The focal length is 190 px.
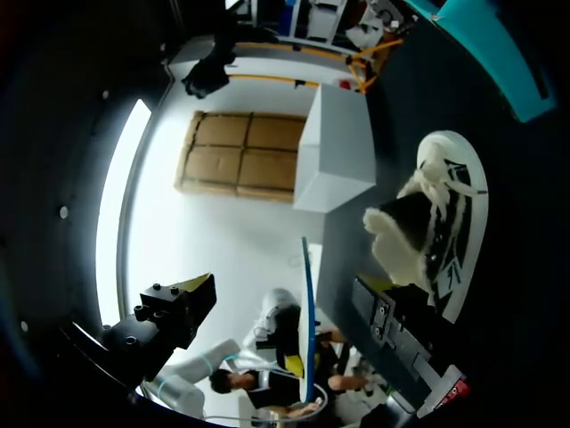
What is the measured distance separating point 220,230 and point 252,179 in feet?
1.652

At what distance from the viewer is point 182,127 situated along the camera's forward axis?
1.657 metres

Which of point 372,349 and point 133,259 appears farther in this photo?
point 133,259

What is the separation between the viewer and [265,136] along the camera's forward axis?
156.6 cm

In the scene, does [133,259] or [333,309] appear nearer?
[333,309]

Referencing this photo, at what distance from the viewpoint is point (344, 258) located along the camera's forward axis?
0.517 metres

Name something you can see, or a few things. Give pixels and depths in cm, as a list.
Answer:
- insole [308,311]: 16.0 cm
- shoe [437,224]: 12.2 cm

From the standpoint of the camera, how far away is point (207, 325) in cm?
135.9

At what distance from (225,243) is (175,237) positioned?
490mm

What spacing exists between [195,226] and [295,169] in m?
0.982

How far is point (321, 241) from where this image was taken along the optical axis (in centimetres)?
157.2

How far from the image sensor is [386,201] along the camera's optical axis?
0.343 m

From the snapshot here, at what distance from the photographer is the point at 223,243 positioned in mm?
1508

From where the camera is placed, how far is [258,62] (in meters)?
1.604

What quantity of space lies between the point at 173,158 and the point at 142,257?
1.028 metres

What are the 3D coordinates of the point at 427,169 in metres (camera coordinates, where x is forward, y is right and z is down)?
(0.137, 0.134, -0.039)

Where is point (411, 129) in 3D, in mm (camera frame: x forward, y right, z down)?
(261, 226, -147)

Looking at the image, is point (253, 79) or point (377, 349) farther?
point (253, 79)
